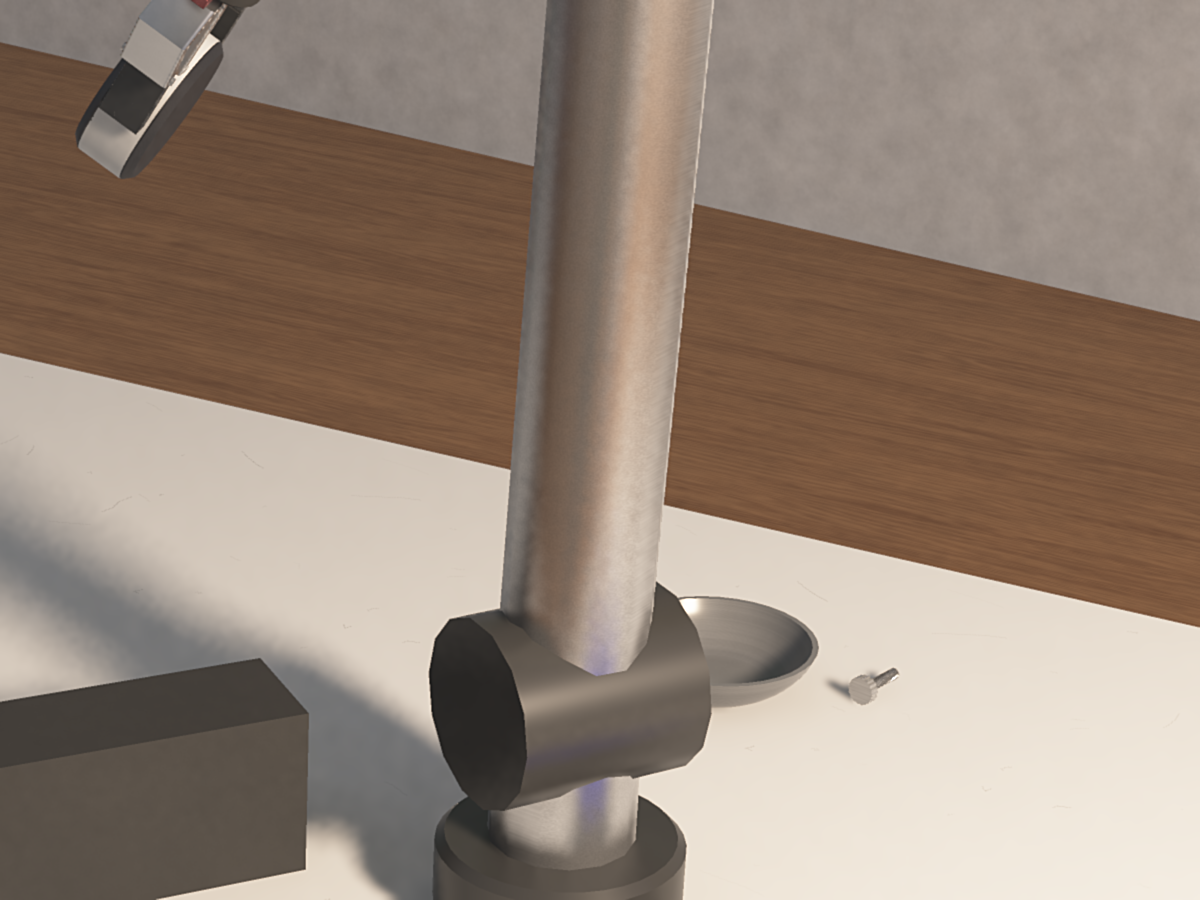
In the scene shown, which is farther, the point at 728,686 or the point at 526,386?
the point at 728,686

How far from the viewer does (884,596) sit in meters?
1.69

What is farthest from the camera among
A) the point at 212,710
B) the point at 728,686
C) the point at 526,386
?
the point at 728,686

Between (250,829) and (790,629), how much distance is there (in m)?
0.34

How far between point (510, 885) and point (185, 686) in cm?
17.2

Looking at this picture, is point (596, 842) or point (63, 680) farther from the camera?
point (63, 680)

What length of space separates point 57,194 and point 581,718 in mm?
3449

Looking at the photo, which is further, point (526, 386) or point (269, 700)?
point (269, 700)

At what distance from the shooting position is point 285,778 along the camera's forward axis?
1.37m

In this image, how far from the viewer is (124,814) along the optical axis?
1.34 m

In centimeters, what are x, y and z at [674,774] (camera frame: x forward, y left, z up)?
(149.1, -3.5, -15.1)

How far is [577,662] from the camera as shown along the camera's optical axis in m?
1.30

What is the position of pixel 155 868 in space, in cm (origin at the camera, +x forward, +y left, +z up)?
(135.6, 18.8, -17.7)

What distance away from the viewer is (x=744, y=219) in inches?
184.39

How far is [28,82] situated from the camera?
513.6 cm

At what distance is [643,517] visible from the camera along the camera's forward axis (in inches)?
50.36

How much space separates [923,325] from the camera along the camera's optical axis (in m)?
4.30

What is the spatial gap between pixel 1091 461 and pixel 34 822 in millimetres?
2702

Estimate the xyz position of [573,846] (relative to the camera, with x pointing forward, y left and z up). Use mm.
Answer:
(1330, 11, -165)

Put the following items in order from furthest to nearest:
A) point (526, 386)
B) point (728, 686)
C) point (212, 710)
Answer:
point (728, 686) > point (212, 710) > point (526, 386)

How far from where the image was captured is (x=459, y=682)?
1.32 m

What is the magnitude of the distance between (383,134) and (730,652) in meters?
3.45

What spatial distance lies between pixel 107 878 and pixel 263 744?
0.09 meters
